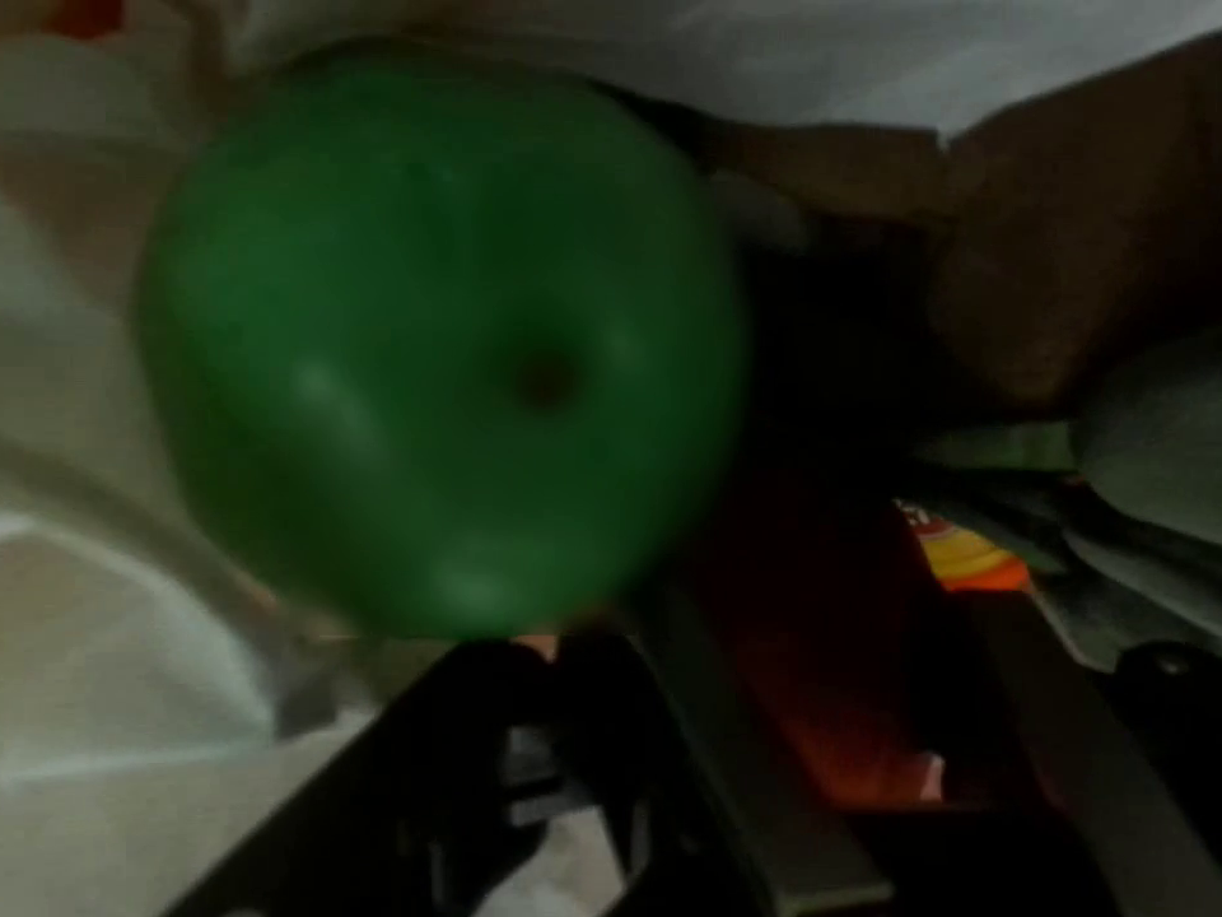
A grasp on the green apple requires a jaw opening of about 3 inches.
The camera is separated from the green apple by 4 inches.
